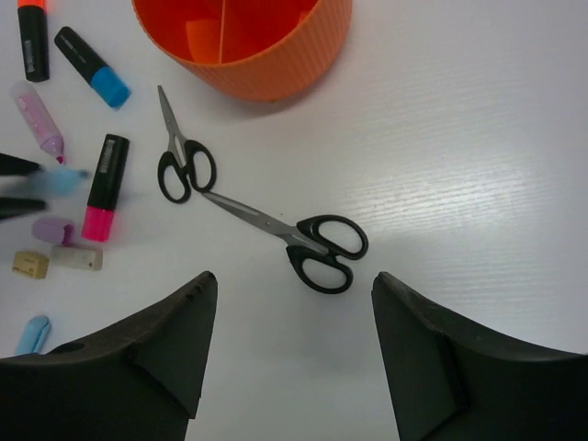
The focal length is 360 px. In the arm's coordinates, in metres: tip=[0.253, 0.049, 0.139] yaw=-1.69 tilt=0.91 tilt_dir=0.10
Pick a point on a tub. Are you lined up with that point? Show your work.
Tub: pixel (243, 37)
Where the gripper would land if lowered straight down: (345, 258)
Gap right in the picture ≈ -0.061 m
Gap up in the picture ≈ 0.160 m
Picture right, in the arm's axes = (cos(yaw), sin(yaw)) = (cos(-1.69), sin(-1.69)) = (-0.119, -0.993)
Picture up, in the arm's axes = (-sin(yaw), cos(yaw)) = (0.993, -0.119)
Move = gap right * picture right + gap up * picture up = -0.061 * (-0.119, -0.993) + 0.160 * (0.993, -0.119) = (0.166, 0.042) m
Goal = tip + move = (0.253, 0.049) + (0.166, 0.042) = (0.419, 0.091) m
Distance to move = sqrt(0.166^2 + 0.042^2) = 0.171 m
Lined up (within 0.02 m)? 0.171 >= 0.02, so no
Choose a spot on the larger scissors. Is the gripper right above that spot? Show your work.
Larger scissors: pixel (321, 247)
Where the gripper would land if lowered straight down: (345, 258)
Gap right in the picture ≈ -0.020 m
Gap up in the picture ≈ 0.009 m
Picture right, in the arm's axes = (cos(yaw), sin(yaw)) = (cos(-1.69), sin(-1.69)) = (-0.119, -0.993)
Picture up, in the arm's axes = (-sin(yaw), cos(yaw)) = (0.993, -0.119)
Move = gap right * picture right + gap up * picture up = -0.020 * (-0.119, -0.993) + 0.009 * (0.993, -0.119) = (0.011, 0.019) m
Goal = tip + move = (0.253, 0.049) + (0.011, 0.019) = (0.264, 0.068) m
Distance to move = sqrt(0.011^2 + 0.019^2) = 0.022 m
Lined up (within 0.02 m)? 0.022 >= 0.02, so no
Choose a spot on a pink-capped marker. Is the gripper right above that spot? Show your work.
Pink-capped marker: pixel (102, 188)
Where the gripper would land if lowered straight down: (345, 258)
Gap right in the picture ≈ -0.229 m
Gap up in the picture ≈ 0.064 m
Picture right, in the arm's axes = (cos(yaw), sin(yaw)) = (cos(-1.69), sin(-1.69)) = (-0.119, -0.993)
Picture up, in the arm's axes = (-sin(yaw), cos(yaw)) = (0.993, -0.119)
Move = gap right * picture right + gap up * picture up = -0.229 * (-0.119, -0.993) + 0.064 * (0.993, -0.119) = (0.091, 0.220) m
Goal = tip + move = (0.253, 0.049) + (0.091, 0.220) = (0.344, 0.269) m
Distance to move = sqrt(0.091^2 + 0.220^2) = 0.238 m
Lined up (within 0.02 m)? 0.238 >= 0.02, so no
